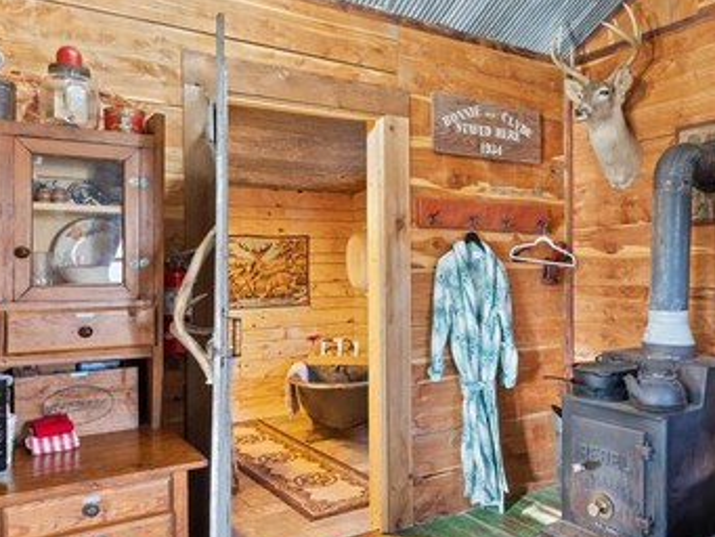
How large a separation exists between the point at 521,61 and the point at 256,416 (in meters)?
3.79

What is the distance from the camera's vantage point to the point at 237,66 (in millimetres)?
2638

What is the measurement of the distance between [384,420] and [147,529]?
140cm

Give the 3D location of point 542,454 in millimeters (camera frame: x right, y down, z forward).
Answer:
(1099, 1101, 3545)

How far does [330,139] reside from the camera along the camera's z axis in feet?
13.7

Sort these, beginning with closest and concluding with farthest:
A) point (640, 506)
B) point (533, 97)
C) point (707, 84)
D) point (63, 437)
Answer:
1. point (63, 437)
2. point (640, 506)
3. point (707, 84)
4. point (533, 97)

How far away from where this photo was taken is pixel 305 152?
4.47 metres

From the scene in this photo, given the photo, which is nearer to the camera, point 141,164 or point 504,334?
point 141,164

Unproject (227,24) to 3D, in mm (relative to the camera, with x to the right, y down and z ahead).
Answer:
(-548, -1040, 2628)

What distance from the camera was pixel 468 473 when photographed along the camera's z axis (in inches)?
126

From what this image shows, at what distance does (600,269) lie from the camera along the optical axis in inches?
136

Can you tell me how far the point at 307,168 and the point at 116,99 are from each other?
2783 millimetres

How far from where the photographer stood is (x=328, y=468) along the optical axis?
161 inches

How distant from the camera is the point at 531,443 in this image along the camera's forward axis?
3498mm

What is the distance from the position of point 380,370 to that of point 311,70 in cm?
146

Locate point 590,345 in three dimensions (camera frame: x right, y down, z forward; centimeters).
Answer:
(137, 45, 350)

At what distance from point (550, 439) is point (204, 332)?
7.62ft

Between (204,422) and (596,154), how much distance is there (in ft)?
8.16

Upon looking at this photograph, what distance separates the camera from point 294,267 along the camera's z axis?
5948 millimetres

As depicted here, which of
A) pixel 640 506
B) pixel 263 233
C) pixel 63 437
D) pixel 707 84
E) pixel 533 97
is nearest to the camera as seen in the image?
pixel 63 437

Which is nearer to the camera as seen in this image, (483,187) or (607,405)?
(607,405)

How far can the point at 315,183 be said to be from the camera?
5.70 m

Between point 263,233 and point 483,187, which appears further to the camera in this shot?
point 263,233
